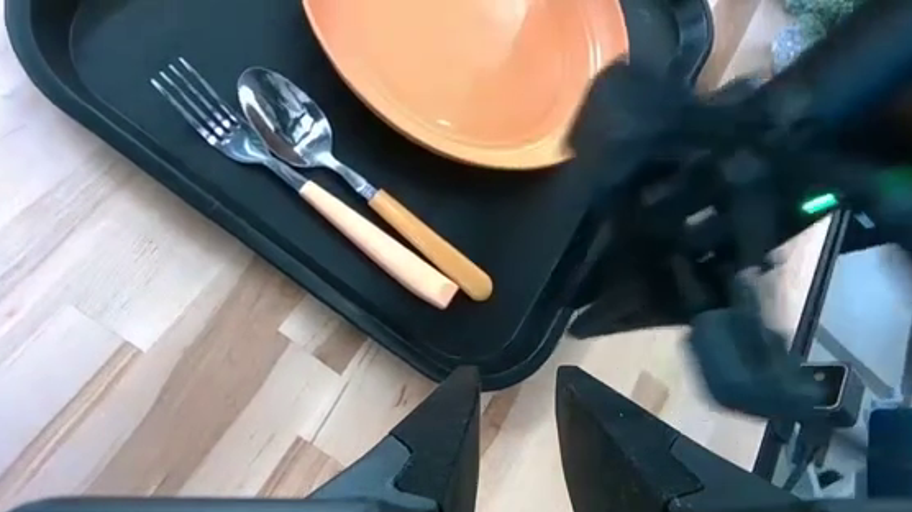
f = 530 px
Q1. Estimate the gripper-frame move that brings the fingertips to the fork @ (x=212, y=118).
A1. 16.4 centimeters to the left, then 5.0 centimeters up, then 22.6 centimeters forward

